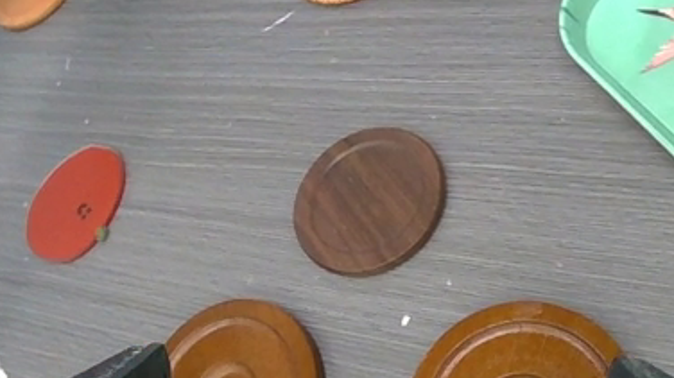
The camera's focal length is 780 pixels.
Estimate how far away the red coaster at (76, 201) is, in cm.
52.6
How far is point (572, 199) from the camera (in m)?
0.386
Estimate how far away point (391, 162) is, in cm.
42.8
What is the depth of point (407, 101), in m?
0.448
